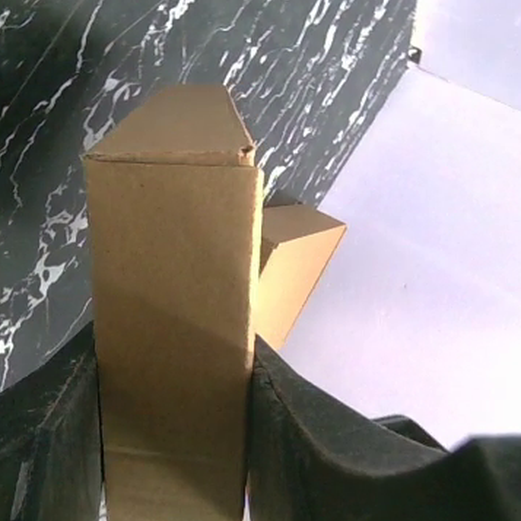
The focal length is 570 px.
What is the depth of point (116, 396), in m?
0.119
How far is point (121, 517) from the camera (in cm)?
13.2
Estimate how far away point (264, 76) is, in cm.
42.6
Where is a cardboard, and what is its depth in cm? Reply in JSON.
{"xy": [172, 178], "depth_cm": 9.9}
